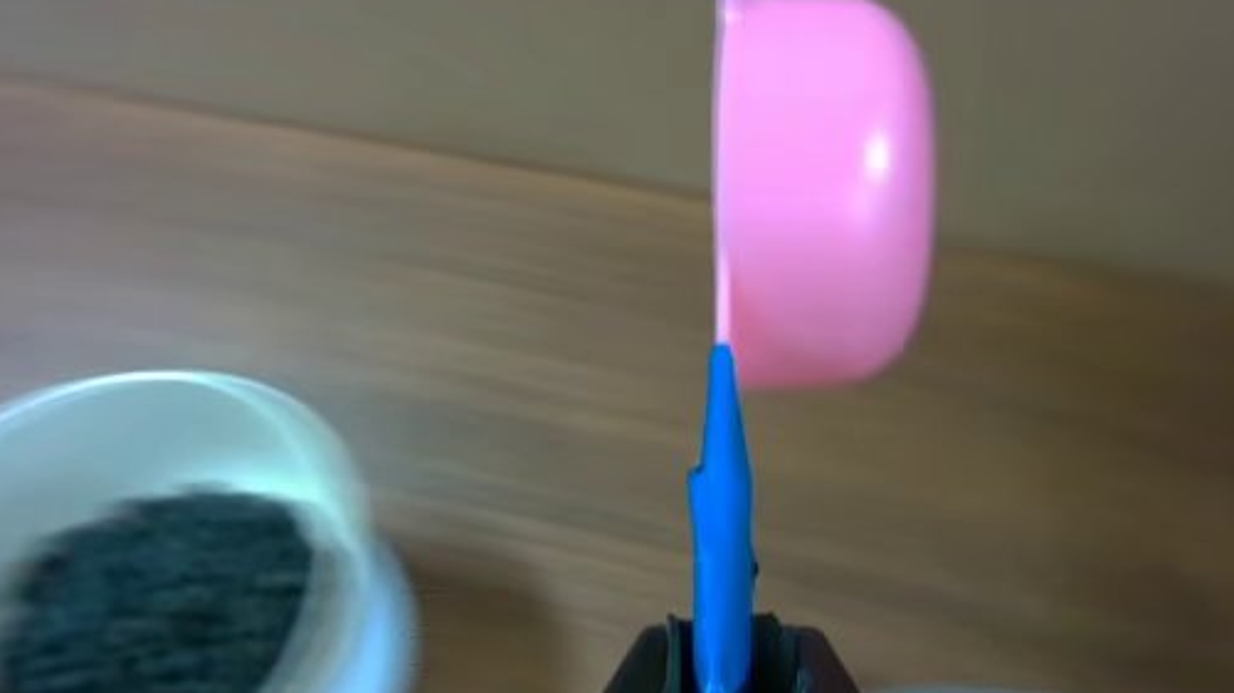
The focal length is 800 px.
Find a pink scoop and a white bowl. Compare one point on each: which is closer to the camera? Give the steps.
Pink scoop: pixel (820, 92), depth ≈ 12.5 cm
White bowl: pixel (117, 437), depth ≈ 30.8 cm
Comparison: 12.5 < 30.8
Closer to the camera: pink scoop
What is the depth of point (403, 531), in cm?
38.1
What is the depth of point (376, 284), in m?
0.46
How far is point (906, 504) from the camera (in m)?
0.40
